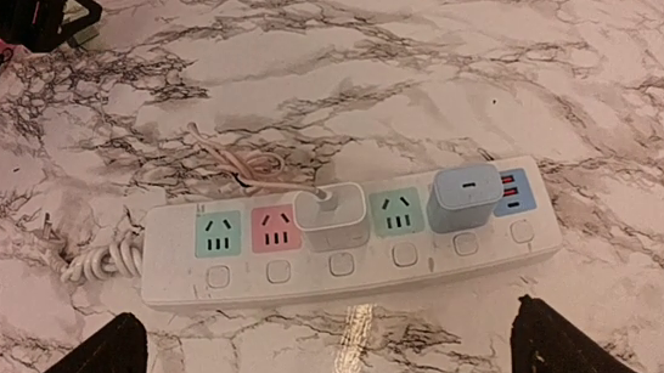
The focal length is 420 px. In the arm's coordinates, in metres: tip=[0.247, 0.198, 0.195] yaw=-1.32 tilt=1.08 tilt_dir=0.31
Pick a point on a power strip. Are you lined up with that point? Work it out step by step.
Power strip: at (223, 253)
Spot straight below the gripper: (355, 372)
Offset right in the picture ≈ -0.087 m
Offset up in the picture ≈ 0.080 m
Picture right, in the arm's axes = (cos(yaw), sin(yaw)) = (cos(-1.32), sin(-1.32)) = (0.248, -0.969)
Picture up, in the arm's axes = (-sin(yaw), cos(yaw)) = (0.969, 0.248)
Move = offset right · picture right + offset up · picture up = -0.087 · (0.248, -0.969) + 0.080 · (0.969, 0.248) = (0.056, 0.104) m
Goal = tip + move = (0.247, 0.198) + (0.056, 0.104) = (0.303, 0.302) m
Distance to move = √(0.056² + 0.104²) = 0.118 m
Lined up (within 0.02 m)? 0.118 ≥ 0.02, so no
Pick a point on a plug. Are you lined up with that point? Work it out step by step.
Plug: at (331, 219)
Spot straight below the gripper: (355, 372)
Offset right in the picture ≈ -0.007 m
Offset up in the picture ≈ 0.084 m
Picture right, in the arm's axes = (cos(yaw), sin(yaw)) = (cos(-1.32), sin(-1.32)) = (0.248, -0.969)
Picture up, in the arm's axes = (-sin(yaw), cos(yaw)) = (0.969, 0.248)
Move = offset right · picture right + offset up · picture up = -0.007 · (0.248, -0.969) + 0.084 · (0.969, 0.248) = (0.080, 0.028) m
Goal = tip + move = (0.247, 0.198) + (0.080, 0.028) = (0.327, 0.226) m
Distance to move = √(0.080² + 0.028²) = 0.085 m
Lined up (within 0.02 m)? 0.085 ≥ 0.02, so no
